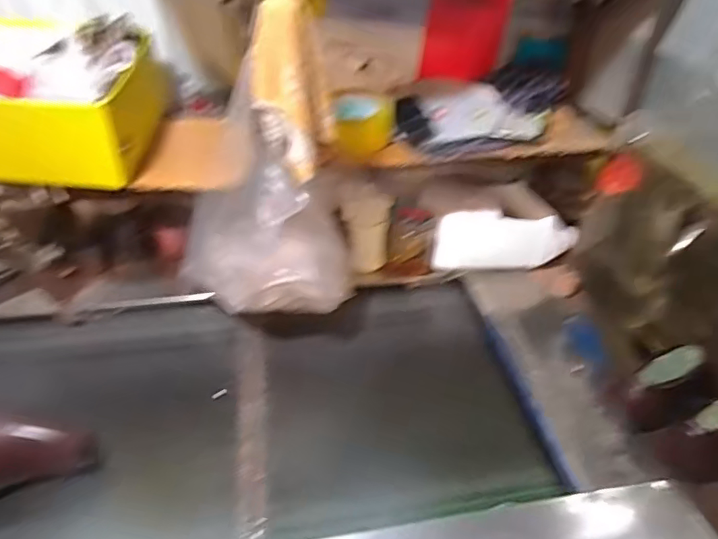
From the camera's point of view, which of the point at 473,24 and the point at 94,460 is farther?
the point at 473,24

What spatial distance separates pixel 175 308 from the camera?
1.011 meters

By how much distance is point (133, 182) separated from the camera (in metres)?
0.768

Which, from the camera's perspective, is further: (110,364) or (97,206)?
(97,206)

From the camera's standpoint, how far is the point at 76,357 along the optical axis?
0.883 metres

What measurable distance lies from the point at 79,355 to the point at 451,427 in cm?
61.2

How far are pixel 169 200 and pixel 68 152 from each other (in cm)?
25.6

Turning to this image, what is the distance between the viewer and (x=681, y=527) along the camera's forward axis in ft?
1.998

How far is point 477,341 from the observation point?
876mm

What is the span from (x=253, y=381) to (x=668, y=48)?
807 mm

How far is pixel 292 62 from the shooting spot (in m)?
0.619

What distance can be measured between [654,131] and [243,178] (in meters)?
0.618

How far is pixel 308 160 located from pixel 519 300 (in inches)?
23.45

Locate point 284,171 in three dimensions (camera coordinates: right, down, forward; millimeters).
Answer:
(-96, -129, 713)

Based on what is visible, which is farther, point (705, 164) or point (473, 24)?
point (473, 24)

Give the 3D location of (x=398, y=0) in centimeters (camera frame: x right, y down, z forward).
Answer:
(7.1, -45.7, 92.3)

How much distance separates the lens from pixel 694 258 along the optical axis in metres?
0.764

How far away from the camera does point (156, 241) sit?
3.474 ft

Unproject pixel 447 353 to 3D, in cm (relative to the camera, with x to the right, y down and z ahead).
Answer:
(15.0, 14.2, 87.1)

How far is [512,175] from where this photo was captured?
1168 millimetres

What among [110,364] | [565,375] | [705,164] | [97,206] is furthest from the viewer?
[97,206]

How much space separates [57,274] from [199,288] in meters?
0.270

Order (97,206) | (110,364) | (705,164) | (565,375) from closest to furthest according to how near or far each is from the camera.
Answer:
(705,164) < (565,375) < (110,364) < (97,206)
